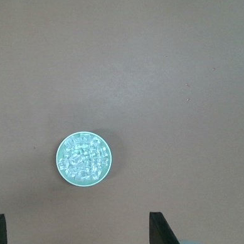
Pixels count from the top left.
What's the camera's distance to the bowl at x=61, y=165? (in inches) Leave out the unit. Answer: 23.0
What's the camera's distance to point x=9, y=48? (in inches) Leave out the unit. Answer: 23.8
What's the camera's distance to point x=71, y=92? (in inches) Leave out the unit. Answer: 24.6
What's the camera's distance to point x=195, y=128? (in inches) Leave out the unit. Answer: 26.3
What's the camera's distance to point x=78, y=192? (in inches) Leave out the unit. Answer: 24.9
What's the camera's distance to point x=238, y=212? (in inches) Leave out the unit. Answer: 27.0
